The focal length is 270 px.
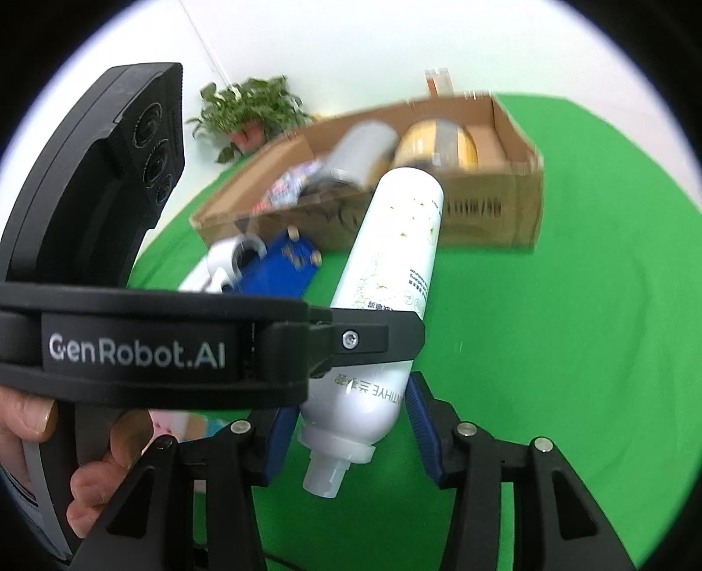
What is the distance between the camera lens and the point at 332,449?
0.093 metres

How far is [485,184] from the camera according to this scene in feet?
0.569

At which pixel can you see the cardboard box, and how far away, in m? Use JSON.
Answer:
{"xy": [482, 211], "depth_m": 0.195}

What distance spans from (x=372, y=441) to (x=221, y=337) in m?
0.081

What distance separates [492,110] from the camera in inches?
13.84

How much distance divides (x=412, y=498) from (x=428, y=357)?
9.9 centimetres

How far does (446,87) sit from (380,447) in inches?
40.69

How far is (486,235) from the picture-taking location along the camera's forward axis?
0.215 metres

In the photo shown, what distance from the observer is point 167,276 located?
461 mm

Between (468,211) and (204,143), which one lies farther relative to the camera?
(204,143)

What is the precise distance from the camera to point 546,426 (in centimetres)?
12.5

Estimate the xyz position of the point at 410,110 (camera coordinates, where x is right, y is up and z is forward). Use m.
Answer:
(0.110, 0.368, 0.413)

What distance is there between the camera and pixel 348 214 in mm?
239

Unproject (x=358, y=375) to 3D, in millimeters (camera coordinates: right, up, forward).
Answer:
(2, -27, 98)

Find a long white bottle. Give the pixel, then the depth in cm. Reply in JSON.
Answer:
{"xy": [390, 281], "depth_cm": 11.8}

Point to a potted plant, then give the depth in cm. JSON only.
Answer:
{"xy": [249, 110], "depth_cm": 75.7}

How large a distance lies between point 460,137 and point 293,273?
0.215 meters

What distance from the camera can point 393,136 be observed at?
29.2cm

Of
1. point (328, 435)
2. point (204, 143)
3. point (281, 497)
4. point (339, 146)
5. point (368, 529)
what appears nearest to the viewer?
point (328, 435)

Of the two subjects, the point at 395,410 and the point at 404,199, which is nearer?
the point at 395,410
